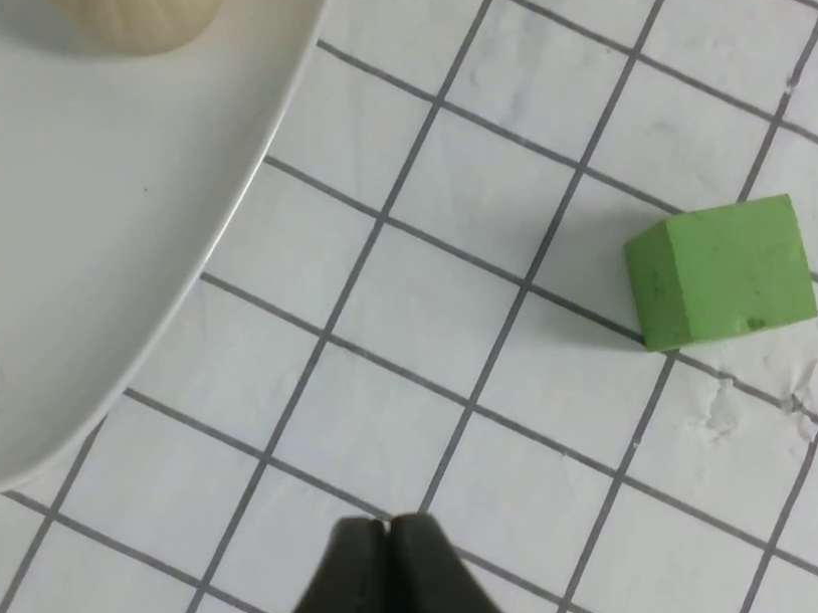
the green cube @ (724, 270) z distance from camera (cm): 24
the green cube @ (724, 270) est. width (cm): 5
